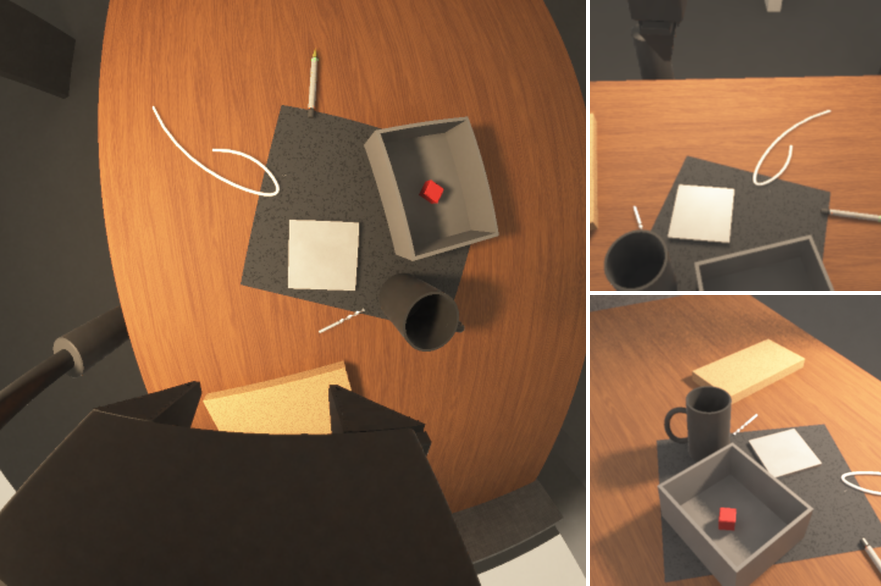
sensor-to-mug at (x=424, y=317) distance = 37.2 cm
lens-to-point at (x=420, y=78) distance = 31.6 cm
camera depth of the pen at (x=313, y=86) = 32.3 cm
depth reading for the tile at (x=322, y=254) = 38.3 cm
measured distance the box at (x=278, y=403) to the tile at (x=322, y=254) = 23.5 cm
